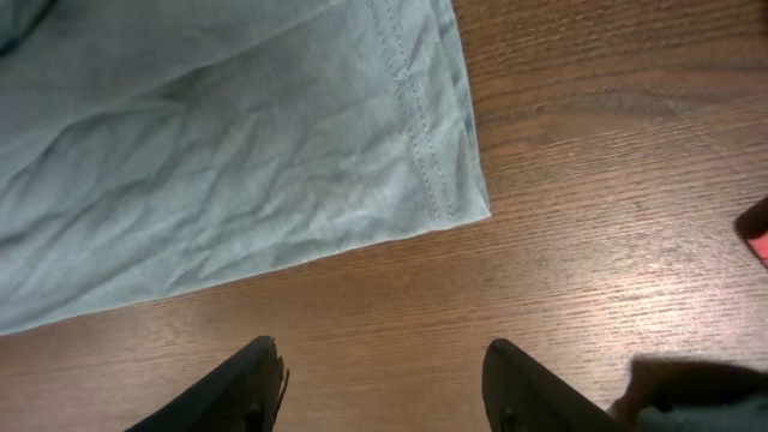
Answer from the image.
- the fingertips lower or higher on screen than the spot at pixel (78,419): higher
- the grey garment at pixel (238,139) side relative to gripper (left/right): left
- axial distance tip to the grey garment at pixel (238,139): 3.7 in
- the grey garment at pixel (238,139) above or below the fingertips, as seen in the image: above
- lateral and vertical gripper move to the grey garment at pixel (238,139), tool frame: left by 2.4 in and up by 1.2 in
